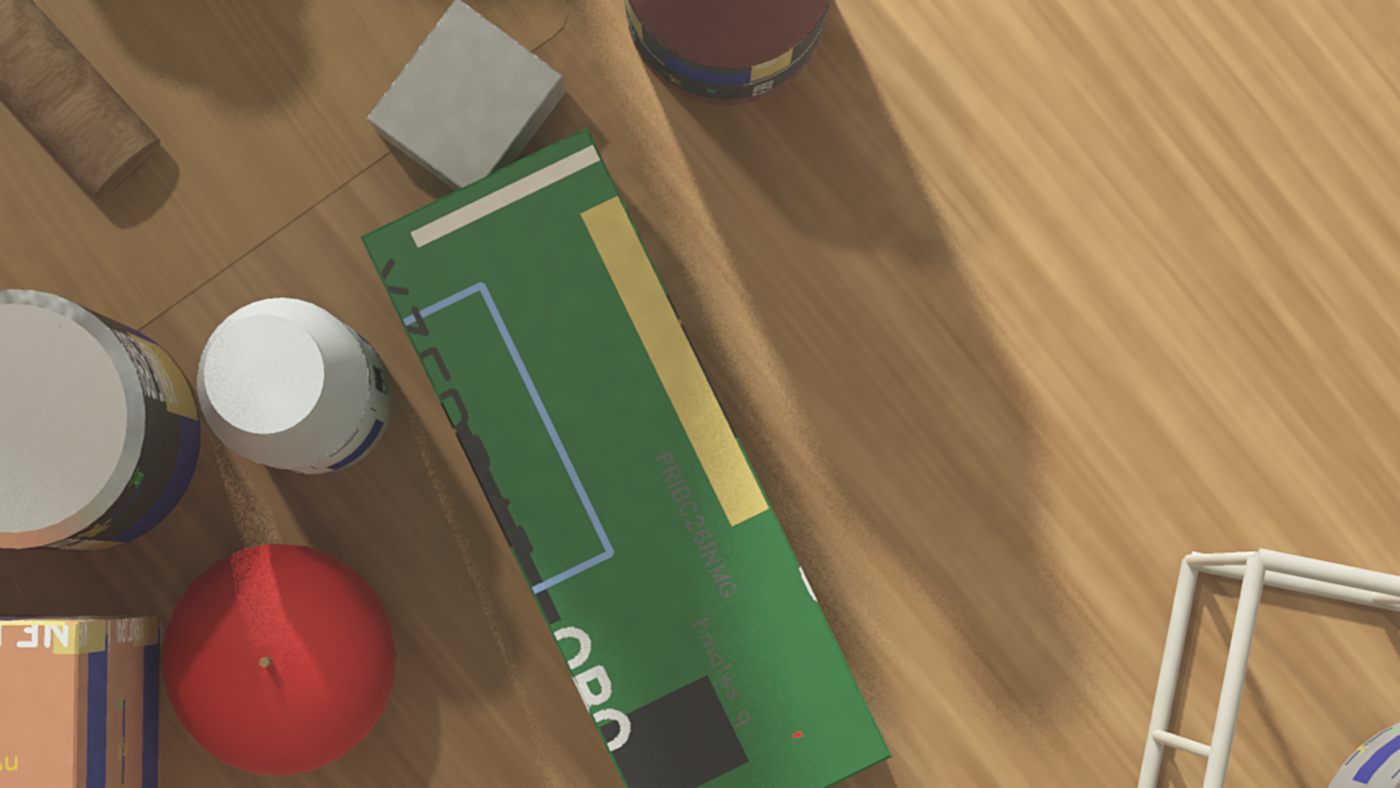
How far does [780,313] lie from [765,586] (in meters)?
0.11

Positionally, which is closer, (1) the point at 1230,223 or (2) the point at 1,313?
(2) the point at 1,313

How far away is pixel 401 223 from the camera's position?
1.05 m

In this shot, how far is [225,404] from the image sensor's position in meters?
0.99

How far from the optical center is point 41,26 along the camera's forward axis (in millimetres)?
1105

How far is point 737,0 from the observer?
1.01 metres

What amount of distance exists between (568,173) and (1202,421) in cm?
20.2

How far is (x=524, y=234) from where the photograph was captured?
105.1 cm

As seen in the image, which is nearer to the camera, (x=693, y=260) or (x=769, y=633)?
(x=769, y=633)

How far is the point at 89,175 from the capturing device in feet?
3.61

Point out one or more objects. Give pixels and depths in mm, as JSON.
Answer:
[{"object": "bottle", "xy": [294, 388], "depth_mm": 987}, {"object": "box", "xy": [622, 482], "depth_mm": 1048}]

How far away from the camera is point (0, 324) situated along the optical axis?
1.00 meters

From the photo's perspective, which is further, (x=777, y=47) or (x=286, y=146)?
(x=286, y=146)

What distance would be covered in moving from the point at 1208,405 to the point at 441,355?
226 millimetres

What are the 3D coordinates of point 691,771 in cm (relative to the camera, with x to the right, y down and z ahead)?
(-0.2, 10.0, 104.5)

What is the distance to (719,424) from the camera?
3.442 feet

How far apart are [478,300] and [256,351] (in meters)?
0.08

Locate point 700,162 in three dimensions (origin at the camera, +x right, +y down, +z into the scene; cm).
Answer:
(0.0, -6.6, 112.5)
